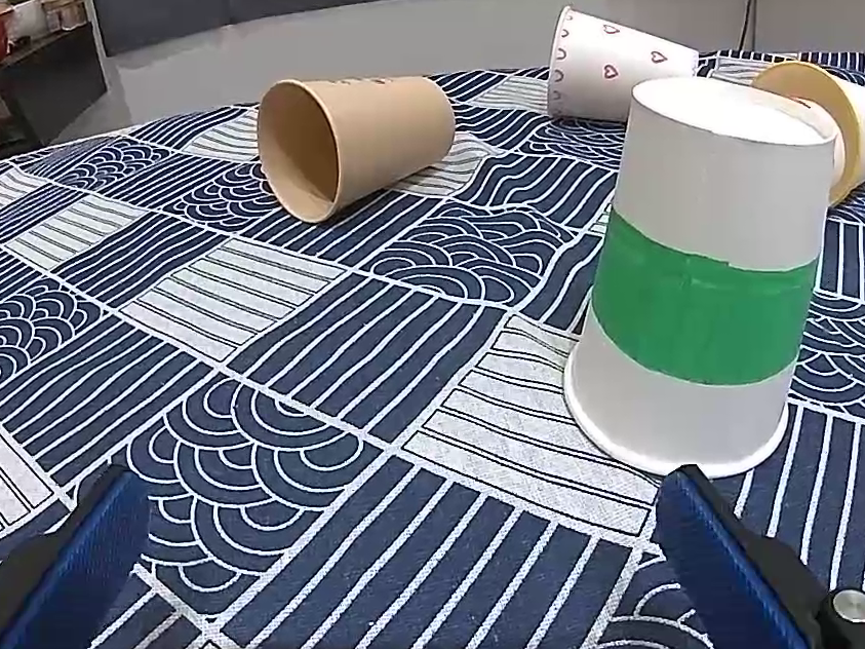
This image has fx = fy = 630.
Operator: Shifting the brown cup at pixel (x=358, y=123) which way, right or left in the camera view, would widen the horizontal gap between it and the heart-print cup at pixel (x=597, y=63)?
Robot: left
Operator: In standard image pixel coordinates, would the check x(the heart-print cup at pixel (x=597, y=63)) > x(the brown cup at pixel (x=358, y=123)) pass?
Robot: yes
